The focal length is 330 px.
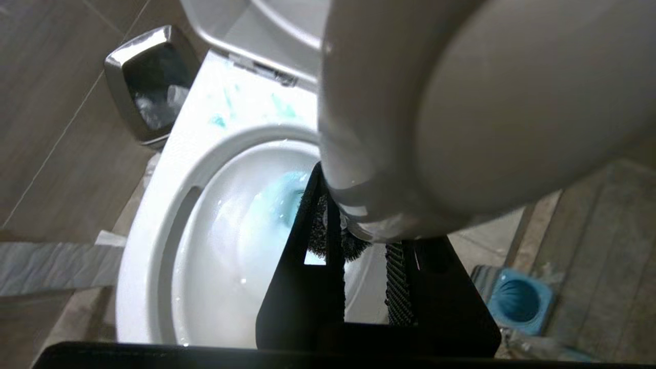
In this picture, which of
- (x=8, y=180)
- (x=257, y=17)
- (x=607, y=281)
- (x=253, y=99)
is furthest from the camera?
(x=607, y=281)

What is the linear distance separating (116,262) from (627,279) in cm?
119.8

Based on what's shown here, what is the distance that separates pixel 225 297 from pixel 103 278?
0.433 m

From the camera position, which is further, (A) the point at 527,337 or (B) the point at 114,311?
(B) the point at 114,311

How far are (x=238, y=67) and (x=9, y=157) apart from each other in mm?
450

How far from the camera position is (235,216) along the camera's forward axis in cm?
57.1

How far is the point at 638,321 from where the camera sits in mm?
711

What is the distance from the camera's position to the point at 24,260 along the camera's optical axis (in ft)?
1.931

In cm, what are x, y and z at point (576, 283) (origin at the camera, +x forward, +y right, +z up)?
(73.8, 56.7, -22.4)

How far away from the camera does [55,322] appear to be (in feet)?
2.824

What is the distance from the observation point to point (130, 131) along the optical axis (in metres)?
0.603

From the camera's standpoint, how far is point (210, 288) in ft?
1.756

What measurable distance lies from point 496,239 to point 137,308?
74.5cm

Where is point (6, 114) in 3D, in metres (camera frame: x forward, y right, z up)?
(0.535, -0.531, 0.117)

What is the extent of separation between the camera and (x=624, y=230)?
2.462ft

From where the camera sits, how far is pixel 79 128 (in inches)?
26.08

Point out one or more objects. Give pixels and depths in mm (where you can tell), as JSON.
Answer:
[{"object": "bowl", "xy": [215, 257], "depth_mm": 555}, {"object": "handle", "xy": [460, 103]}]

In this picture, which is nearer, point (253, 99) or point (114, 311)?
point (253, 99)
